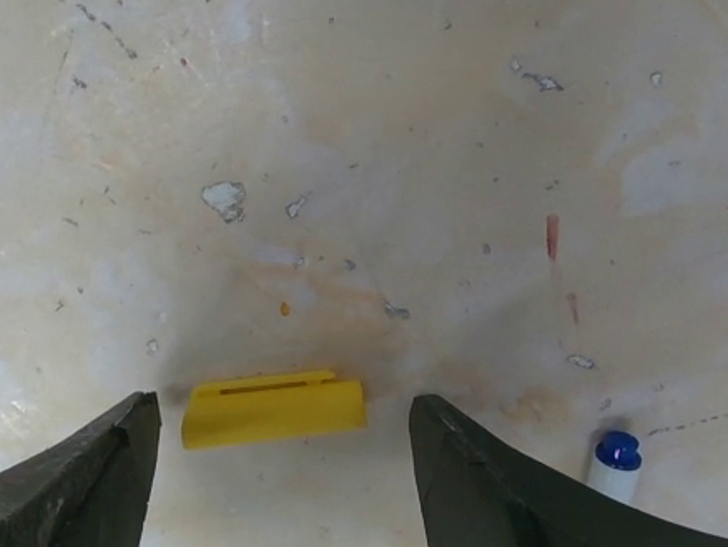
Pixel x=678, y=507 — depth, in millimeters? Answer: About 163 millimeters
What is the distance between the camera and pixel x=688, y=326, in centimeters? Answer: About 14.5 centimeters
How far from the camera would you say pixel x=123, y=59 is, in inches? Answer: About 4.8 inches
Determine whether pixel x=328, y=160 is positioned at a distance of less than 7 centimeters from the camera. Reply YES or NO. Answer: NO
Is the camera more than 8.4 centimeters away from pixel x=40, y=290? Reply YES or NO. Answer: YES
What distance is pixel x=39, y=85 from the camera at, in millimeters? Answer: About 124 millimeters
